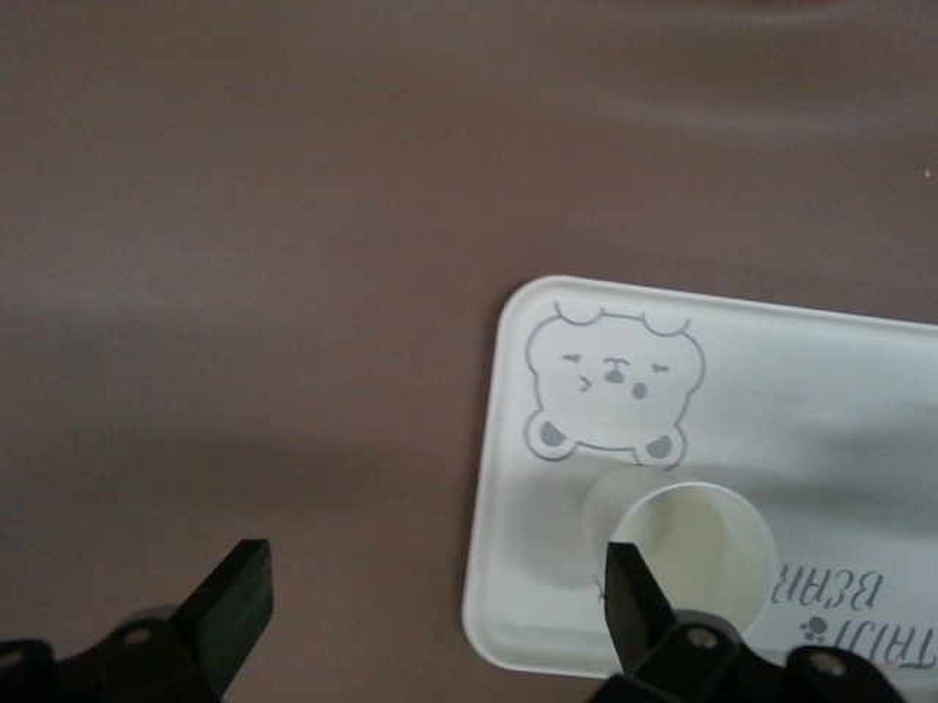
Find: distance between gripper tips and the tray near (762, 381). 243 millimeters from the fingertips.
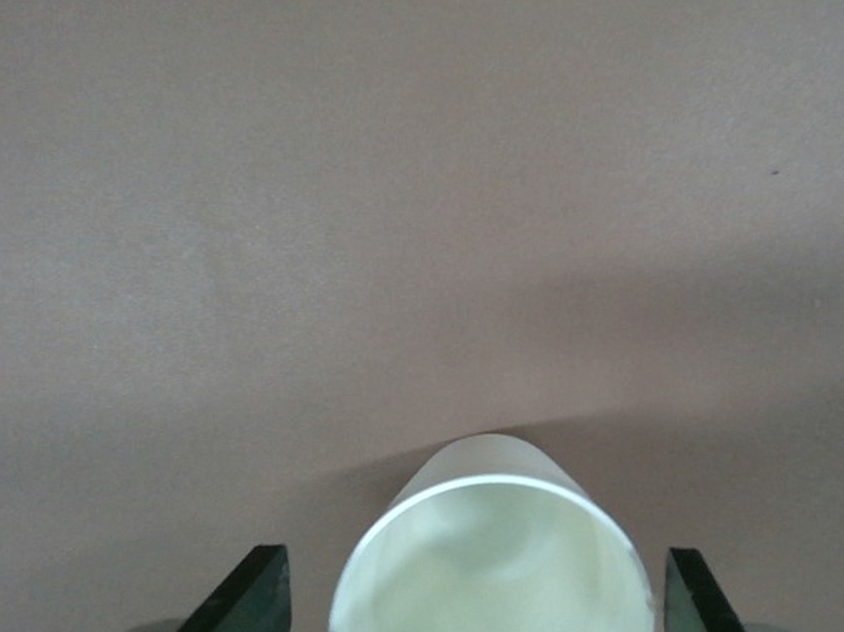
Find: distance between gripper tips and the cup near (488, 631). 50 millimeters from the fingertips.
